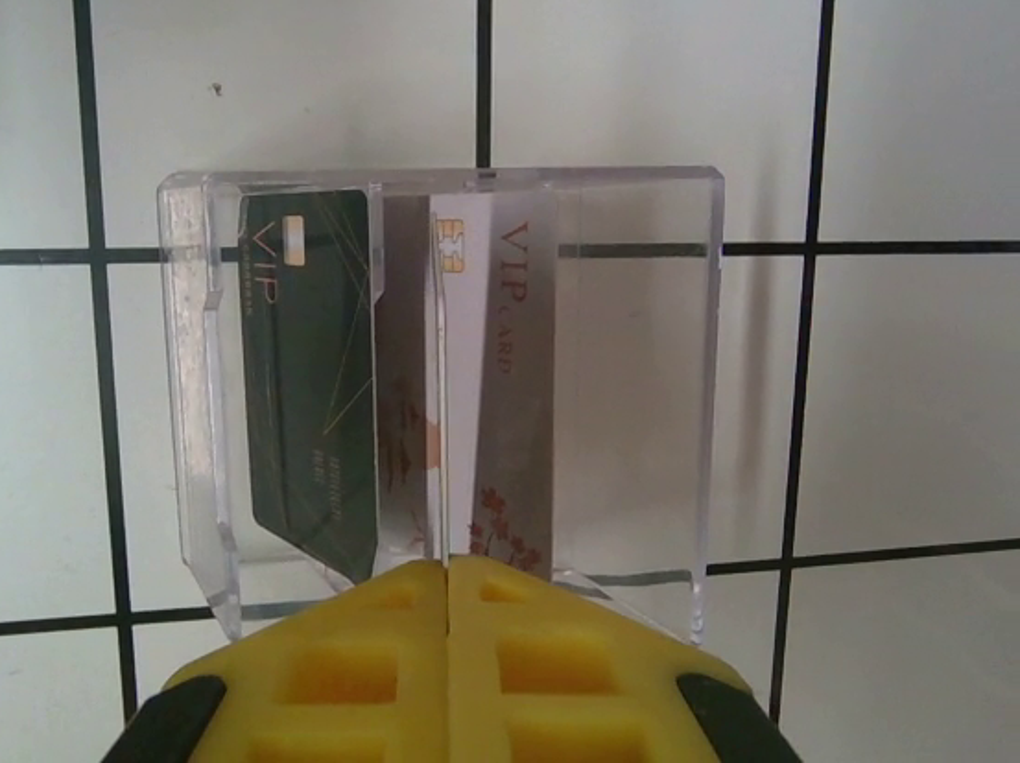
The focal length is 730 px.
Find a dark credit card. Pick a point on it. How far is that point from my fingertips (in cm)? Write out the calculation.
Where the fingertips would meet: at (445, 597), depth ≈ 9.3 cm
Dark credit card: at (305, 269), depth ≈ 15.8 cm
Ahead = object depth − fingertip depth = 15.8 − 9.3 = 6.5 cm
Right of the fingertips ≈ -2.9 cm
Down from the fingertips ≈ -4.7 cm
Distance = √(ahead² + right² + down²) = √(6.5² + (-2.9)² + (-4.7)²) = 8.5 cm
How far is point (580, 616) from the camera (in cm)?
7.3
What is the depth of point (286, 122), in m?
0.187
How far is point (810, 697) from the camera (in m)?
0.240
